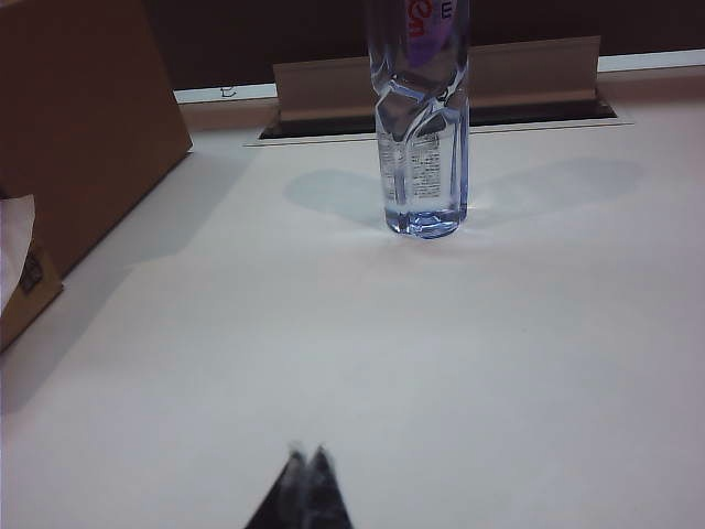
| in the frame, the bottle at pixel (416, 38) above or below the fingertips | Above |
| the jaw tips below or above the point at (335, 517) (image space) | Above |
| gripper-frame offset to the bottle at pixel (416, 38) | Right by 0.036 m, then up by 0.042 m, then forward by 0.245 m |
